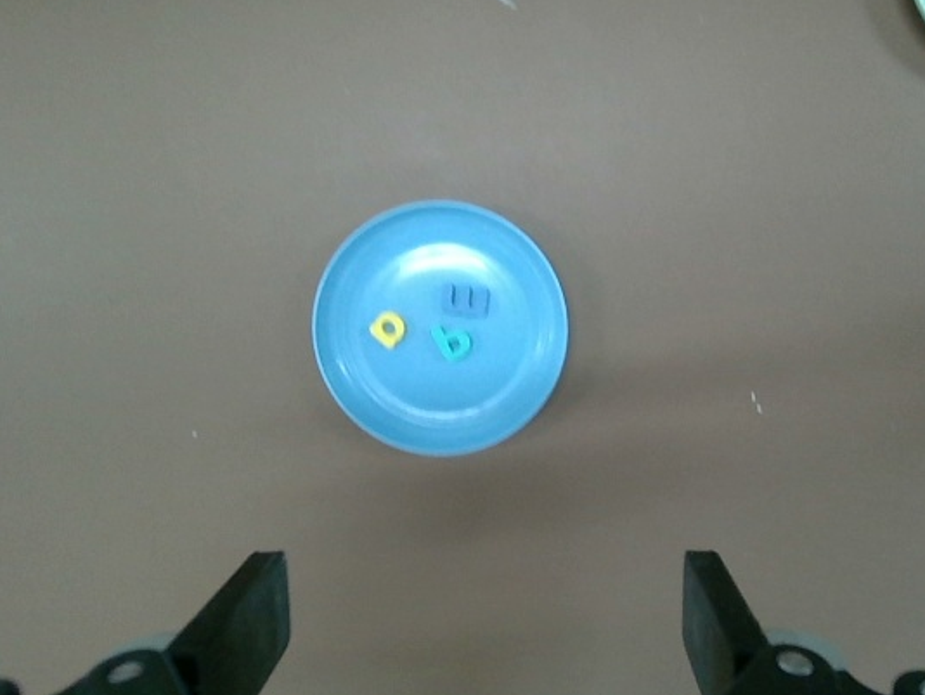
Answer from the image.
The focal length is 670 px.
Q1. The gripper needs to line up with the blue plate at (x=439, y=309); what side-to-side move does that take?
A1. It comes to 6.3 centimeters to the left.

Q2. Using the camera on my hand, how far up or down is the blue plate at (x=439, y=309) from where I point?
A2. You need 3.2 centimeters up.

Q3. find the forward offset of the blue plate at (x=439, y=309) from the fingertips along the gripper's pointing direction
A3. Approximately 37.7 centimeters.

